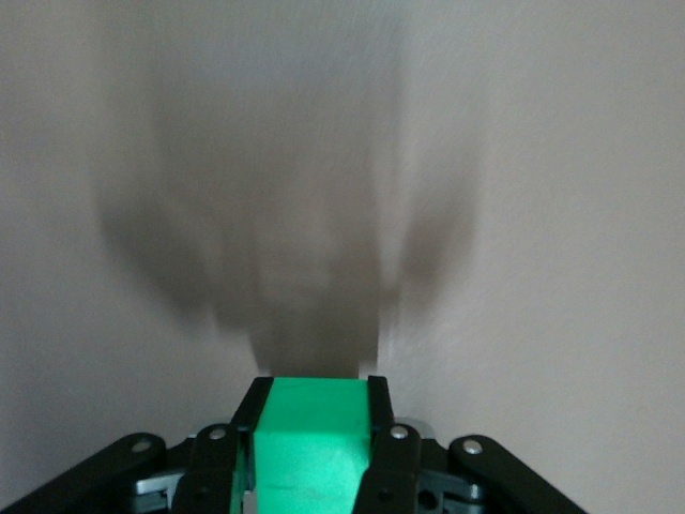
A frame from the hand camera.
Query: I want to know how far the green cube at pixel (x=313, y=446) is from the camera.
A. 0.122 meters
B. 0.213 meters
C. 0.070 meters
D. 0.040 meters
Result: A
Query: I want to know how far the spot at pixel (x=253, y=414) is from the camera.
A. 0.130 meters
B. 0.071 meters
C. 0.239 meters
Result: A
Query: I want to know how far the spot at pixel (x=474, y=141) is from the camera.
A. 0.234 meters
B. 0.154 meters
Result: B
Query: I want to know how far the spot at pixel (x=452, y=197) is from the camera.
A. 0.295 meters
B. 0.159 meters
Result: B
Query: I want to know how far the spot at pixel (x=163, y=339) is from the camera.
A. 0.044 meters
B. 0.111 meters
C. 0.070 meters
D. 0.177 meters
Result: D
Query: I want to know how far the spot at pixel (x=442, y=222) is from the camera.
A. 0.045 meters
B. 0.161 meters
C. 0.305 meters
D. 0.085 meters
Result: B
